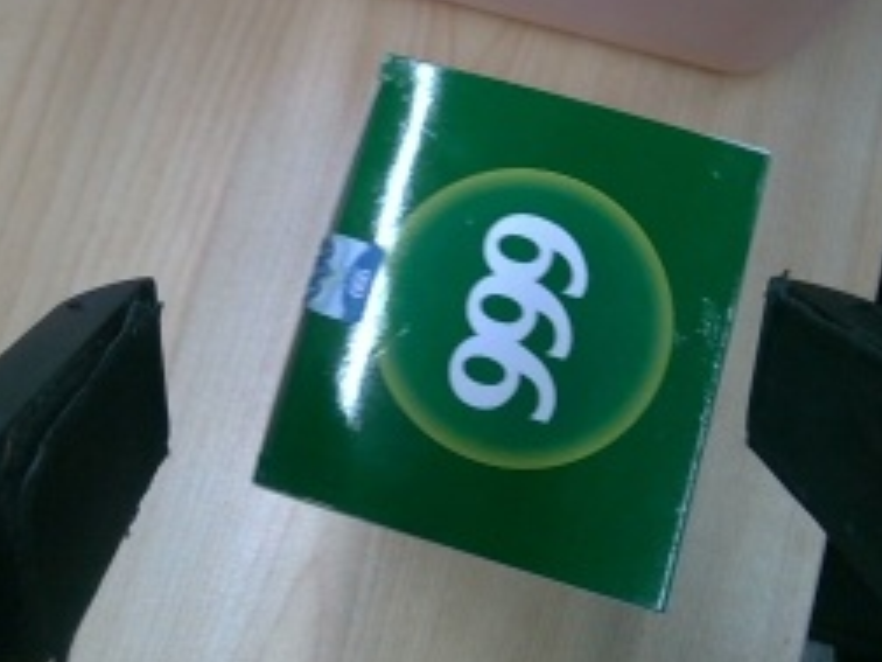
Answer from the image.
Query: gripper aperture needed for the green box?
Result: 2.9 inches
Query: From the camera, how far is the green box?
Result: 5.2 inches
